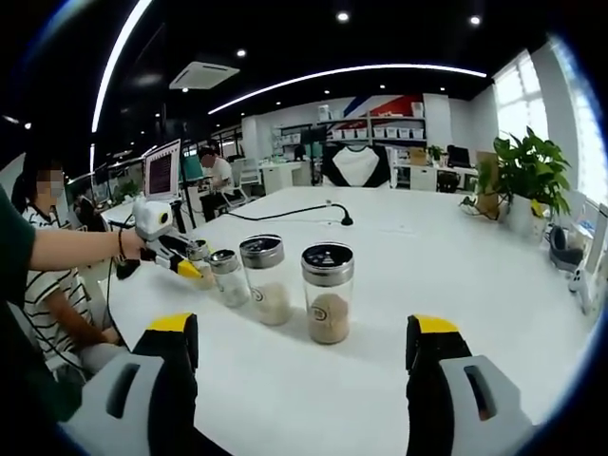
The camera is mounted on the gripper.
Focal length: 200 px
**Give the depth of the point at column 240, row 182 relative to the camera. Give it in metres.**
Approximately 2.505 m.

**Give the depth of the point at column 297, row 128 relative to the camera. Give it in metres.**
Approximately 5.282 m.

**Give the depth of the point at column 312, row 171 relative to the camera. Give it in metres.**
Approximately 4.149 m.

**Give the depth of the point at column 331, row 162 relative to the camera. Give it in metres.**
Approximately 1.301 m.

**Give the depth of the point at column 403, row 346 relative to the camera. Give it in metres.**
Approximately 0.194 m.

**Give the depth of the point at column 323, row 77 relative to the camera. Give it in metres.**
Approximately 3.841 m.

